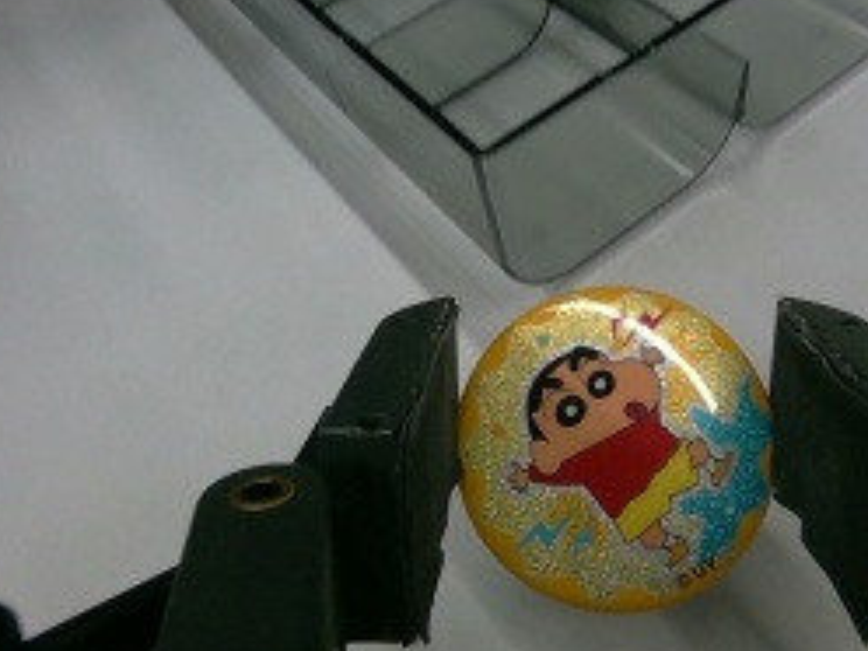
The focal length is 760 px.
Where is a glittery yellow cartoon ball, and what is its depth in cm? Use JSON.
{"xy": [614, 404], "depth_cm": 8.9}
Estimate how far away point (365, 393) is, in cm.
7.3
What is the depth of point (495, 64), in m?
0.189
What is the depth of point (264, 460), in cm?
13.8
